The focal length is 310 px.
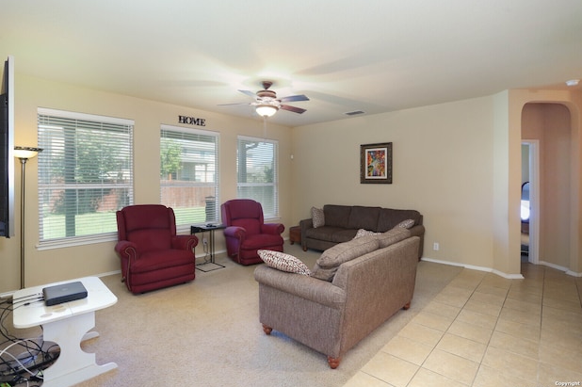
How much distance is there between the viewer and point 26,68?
3.44m

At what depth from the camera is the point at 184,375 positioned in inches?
86.5

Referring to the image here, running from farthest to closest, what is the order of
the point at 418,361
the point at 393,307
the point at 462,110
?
the point at 462,110 > the point at 393,307 > the point at 418,361

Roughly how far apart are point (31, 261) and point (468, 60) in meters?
5.54

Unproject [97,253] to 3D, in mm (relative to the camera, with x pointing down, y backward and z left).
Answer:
(848, -4351, 2719)

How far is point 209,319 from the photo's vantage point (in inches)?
120

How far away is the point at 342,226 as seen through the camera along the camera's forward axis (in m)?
5.92

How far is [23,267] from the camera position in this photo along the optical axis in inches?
144

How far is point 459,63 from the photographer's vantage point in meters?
3.23

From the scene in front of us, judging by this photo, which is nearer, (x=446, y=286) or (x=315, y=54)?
(x=315, y=54)

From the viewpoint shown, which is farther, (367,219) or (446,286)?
(367,219)

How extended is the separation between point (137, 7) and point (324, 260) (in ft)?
7.58

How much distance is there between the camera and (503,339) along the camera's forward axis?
2633 mm

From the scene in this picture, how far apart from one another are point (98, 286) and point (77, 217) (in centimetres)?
204

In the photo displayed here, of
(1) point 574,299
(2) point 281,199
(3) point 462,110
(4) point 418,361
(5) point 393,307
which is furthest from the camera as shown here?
(2) point 281,199

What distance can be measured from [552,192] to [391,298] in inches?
151

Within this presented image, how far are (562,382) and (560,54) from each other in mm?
2921

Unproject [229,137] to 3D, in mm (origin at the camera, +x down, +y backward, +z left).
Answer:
(-1078, -5866, 1173)

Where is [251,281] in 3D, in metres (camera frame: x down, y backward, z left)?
(1.21, -4.24, 0.54)

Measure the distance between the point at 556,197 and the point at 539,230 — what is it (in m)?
0.58

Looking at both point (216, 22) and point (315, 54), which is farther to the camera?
point (315, 54)

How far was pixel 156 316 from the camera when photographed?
3121 millimetres

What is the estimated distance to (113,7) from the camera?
2229mm
